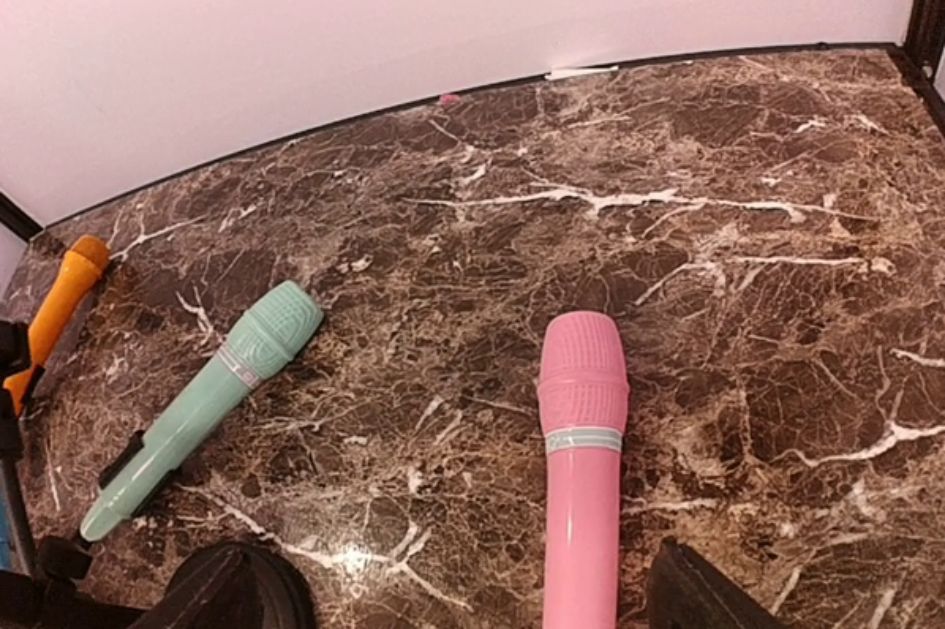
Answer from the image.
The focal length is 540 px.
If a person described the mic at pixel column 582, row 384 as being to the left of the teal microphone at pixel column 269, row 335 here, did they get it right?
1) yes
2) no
2
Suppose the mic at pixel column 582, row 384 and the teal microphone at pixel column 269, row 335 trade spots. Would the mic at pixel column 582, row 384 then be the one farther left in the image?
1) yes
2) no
1
